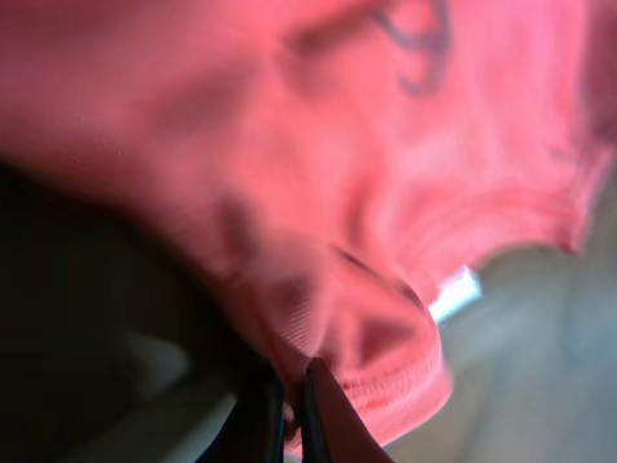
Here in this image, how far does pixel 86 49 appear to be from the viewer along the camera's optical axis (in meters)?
0.088

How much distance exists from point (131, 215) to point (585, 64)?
9.44 inches

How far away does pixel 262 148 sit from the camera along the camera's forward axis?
0.379 ft

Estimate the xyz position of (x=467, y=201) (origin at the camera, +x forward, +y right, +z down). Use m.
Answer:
(0.172, 0.064, -0.012)

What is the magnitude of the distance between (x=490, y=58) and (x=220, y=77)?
126mm

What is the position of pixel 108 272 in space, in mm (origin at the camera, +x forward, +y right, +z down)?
(93, -46, 9)

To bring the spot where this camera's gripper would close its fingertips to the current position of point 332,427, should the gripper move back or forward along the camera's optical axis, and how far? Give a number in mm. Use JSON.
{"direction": "back", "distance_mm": 33}

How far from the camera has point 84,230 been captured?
9.1 cm

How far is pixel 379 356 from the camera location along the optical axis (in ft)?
0.437

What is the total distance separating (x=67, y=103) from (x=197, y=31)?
0.037 m

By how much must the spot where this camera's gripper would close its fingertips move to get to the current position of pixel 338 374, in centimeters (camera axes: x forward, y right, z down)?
(2.8, 1.3, 0.8)

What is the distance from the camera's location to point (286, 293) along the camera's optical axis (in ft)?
0.378

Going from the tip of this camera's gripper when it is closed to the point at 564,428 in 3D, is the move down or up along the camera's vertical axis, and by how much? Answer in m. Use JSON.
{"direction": "down", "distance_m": 0.062}

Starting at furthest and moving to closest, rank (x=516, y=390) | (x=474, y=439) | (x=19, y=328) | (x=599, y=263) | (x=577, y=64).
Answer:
1. (x=599, y=263)
2. (x=577, y=64)
3. (x=516, y=390)
4. (x=474, y=439)
5. (x=19, y=328)

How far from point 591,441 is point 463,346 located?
12.9 centimetres

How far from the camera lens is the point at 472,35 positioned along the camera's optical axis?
0.559 feet

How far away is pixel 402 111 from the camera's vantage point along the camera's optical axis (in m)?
0.148

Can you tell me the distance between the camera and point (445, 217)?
16.4cm

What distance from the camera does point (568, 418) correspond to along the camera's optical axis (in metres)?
0.210

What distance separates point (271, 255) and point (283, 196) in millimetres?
17

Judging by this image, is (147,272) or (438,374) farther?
(438,374)

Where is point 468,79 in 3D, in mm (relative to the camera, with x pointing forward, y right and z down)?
(170, 64, -61)

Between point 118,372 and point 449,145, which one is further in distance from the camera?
point 449,145

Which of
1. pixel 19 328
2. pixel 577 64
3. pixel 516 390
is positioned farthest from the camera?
pixel 577 64

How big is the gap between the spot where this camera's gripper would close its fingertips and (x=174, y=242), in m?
0.042

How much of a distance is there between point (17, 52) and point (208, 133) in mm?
43

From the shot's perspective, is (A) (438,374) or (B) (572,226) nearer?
(A) (438,374)
